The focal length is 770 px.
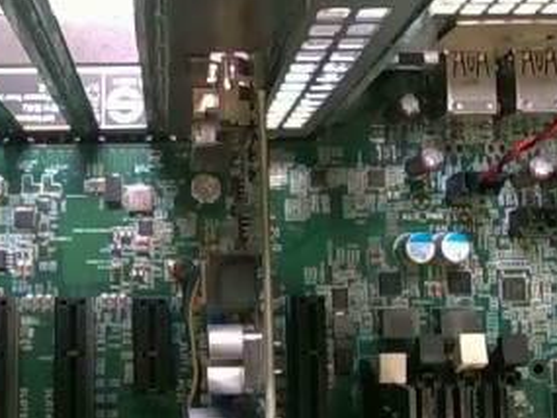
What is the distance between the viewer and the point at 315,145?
21.7 centimetres

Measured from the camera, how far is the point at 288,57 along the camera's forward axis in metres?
0.140

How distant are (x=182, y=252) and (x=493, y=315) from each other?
0.085m

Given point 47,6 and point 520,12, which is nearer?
point 47,6

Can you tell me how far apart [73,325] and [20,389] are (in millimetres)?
22

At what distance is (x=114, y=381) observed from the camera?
202 mm

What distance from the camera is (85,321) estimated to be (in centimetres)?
20.0

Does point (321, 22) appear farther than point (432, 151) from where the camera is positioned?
No

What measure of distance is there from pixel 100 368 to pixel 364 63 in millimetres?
107

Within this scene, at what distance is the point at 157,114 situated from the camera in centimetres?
18.5

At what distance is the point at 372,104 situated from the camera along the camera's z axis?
0.721ft

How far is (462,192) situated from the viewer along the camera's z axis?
21.6 centimetres

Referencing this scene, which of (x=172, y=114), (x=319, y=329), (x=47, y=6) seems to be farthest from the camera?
(x=319, y=329)

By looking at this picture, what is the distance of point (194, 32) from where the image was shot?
0.425 ft

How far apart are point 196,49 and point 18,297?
98 mm

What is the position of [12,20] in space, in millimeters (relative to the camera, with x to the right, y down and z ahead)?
(-43, -31, 121)

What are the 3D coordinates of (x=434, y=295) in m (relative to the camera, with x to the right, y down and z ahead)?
(0.041, 0.024, 0.216)

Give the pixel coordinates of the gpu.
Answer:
(229, 340)
